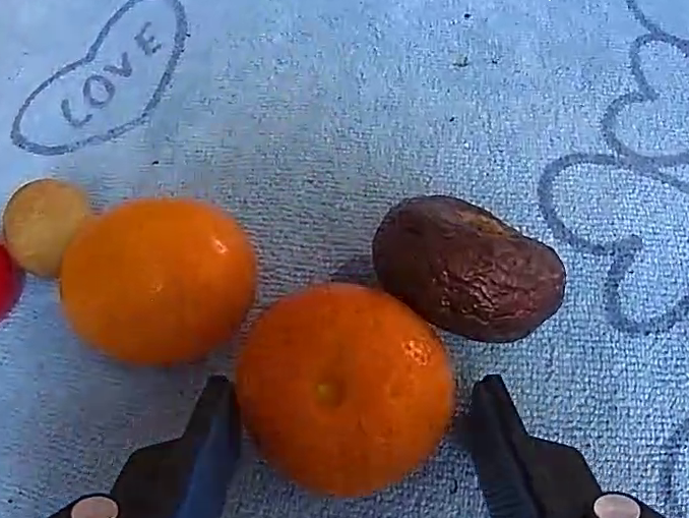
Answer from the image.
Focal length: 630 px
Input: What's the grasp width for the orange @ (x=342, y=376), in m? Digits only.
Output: 0.037
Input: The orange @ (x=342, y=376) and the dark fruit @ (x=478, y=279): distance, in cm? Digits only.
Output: 3.2
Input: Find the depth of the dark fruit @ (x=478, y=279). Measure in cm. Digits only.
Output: 11.4
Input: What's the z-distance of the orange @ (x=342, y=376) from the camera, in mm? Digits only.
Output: 100
